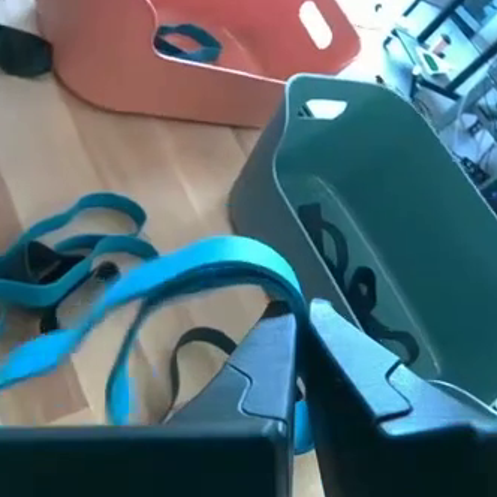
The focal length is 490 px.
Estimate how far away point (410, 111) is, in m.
0.441
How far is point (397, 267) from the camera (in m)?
0.474
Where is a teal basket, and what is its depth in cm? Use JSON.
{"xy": [363, 163], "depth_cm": 47.8}
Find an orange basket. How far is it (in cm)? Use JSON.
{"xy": [270, 14], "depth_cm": 54.2}
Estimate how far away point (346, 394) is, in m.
0.069
